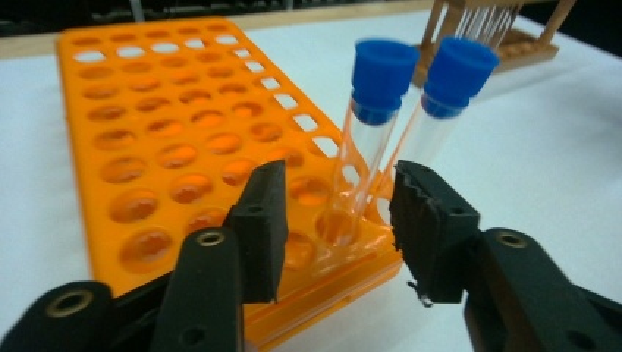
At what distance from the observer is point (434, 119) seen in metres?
0.098

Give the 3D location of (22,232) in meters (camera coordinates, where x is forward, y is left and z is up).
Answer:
(0.164, 0.150, -0.029)

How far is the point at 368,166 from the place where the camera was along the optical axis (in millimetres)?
104

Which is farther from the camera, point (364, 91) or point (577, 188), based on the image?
point (577, 188)

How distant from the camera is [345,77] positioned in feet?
1.043

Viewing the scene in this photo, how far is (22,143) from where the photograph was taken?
0.208 m

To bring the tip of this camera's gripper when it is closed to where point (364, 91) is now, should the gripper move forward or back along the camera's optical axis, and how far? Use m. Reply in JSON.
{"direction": "back", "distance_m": 0.030}

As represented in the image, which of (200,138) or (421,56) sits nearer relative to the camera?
(200,138)

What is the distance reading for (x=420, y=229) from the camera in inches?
3.22

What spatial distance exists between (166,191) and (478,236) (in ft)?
0.379

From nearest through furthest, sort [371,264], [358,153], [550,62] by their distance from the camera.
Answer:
[358,153], [371,264], [550,62]

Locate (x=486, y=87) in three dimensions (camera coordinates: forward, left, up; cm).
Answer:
(33.7, -18.6, 9.5)

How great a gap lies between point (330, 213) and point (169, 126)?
9.8 centimetres

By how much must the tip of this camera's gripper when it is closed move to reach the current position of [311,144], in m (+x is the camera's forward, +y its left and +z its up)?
(0.052, 0.009, 0.024)

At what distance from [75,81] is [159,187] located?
10.2 cm

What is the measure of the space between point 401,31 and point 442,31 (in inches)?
5.53

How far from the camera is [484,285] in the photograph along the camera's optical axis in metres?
0.066

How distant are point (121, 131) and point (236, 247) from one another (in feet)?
0.400

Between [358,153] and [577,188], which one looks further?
[577,188]

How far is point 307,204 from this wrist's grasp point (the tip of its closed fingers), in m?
0.027

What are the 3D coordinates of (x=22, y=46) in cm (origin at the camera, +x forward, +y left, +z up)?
(32.9, 29.9, 13.5)

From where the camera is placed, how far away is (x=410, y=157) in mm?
99

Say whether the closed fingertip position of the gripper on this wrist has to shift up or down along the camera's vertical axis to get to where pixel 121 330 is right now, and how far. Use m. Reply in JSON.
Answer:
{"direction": "down", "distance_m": 0.022}

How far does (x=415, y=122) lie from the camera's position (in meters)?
0.104

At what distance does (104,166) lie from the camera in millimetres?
138

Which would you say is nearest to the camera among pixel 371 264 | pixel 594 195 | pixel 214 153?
pixel 371 264

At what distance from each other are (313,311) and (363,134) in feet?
0.209
